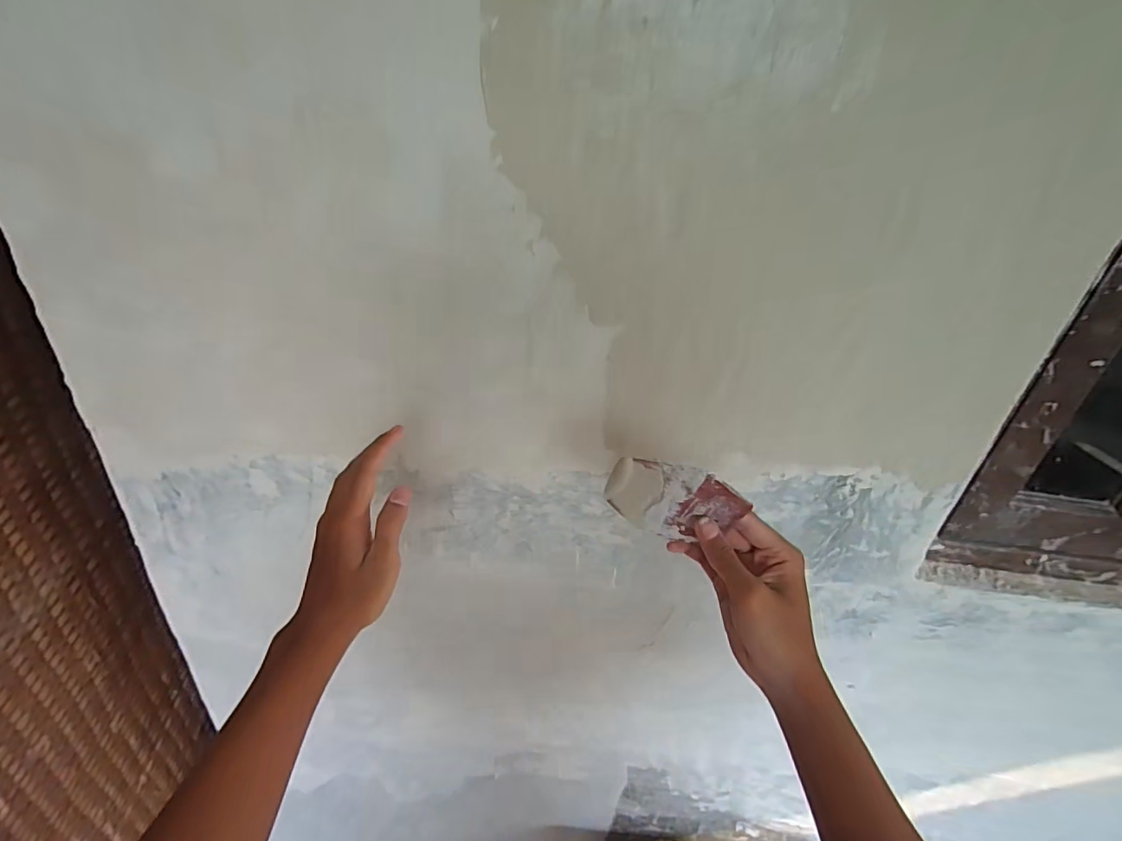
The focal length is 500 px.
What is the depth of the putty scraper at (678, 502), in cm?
37.4
